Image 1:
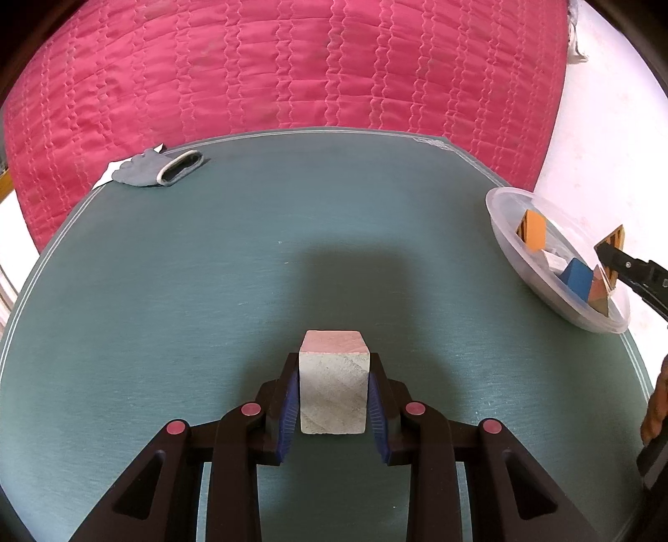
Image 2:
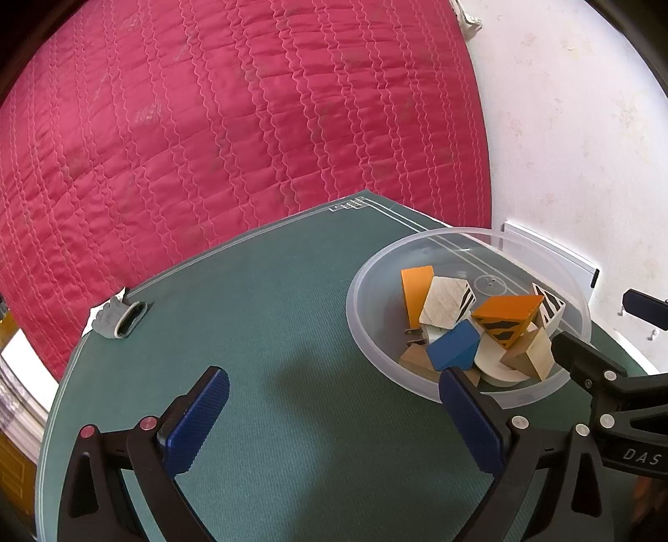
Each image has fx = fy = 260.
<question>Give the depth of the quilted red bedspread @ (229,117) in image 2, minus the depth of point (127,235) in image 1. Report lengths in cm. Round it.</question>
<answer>21 centimetres</answer>
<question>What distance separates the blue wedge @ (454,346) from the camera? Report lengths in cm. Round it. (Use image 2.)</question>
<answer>16 centimetres</answer>
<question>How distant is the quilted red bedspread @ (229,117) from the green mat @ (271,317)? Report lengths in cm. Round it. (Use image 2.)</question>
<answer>44 centimetres</answer>
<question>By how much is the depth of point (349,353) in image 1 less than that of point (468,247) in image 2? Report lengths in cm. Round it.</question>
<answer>18 centimetres</answer>
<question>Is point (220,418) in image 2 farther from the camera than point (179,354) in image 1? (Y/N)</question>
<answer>Y</answer>
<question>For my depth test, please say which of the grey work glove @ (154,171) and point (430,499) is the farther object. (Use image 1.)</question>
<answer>the grey work glove @ (154,171)</answer>
